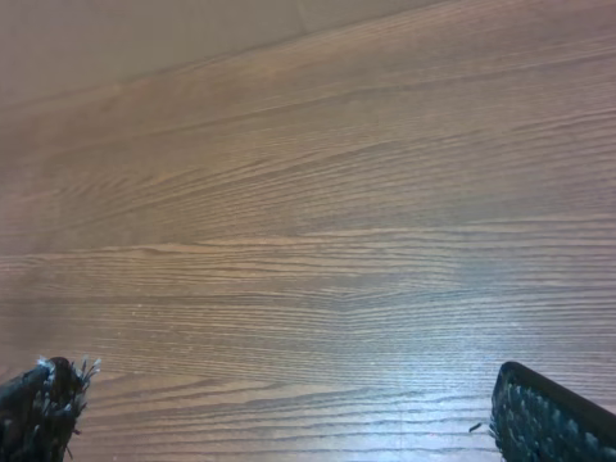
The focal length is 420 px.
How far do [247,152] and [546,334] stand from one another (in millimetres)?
410

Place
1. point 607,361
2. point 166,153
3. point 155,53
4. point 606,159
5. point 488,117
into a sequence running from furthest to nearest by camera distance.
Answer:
point 155,53 > point 166,153 > point 488,117 > point 606,159 > point 607,361

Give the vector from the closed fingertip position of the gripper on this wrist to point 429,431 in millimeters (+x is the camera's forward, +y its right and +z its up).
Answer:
(246, 102, -129)

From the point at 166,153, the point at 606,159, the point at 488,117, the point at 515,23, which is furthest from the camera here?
the point at 166,153

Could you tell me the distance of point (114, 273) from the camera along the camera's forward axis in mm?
535

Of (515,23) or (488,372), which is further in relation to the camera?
(515,23)

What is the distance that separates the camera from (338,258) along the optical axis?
448mm

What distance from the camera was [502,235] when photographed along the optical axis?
15.97 inches

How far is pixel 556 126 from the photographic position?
448 millimetres

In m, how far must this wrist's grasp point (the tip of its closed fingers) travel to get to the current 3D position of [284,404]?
0.319

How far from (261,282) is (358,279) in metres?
0.109

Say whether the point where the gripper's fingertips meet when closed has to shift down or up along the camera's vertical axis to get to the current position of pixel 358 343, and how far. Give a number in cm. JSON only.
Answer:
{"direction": "down", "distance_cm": 7.2}

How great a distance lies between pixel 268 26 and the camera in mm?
671

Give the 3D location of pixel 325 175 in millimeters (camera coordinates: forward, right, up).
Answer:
(511, 21, 68)

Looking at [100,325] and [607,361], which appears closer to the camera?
[607,361]

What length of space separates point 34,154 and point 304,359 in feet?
2.210

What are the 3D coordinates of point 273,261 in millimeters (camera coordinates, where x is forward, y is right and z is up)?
(471, -39, -34)

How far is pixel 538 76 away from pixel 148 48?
0.619m

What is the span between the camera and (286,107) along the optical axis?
0.598 metres

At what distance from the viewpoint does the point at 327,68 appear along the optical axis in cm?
61.3

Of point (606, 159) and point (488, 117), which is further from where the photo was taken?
point (488, 117)

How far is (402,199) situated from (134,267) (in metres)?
0.345

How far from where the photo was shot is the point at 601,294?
35.4 cm

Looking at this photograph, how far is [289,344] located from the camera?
415 mm

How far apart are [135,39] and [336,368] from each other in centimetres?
65.6

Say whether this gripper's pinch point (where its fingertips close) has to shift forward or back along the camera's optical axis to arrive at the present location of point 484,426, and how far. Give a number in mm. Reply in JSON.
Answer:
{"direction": "forward", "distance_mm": 237}

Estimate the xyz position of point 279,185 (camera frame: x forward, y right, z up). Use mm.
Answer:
(527, -37, 58)
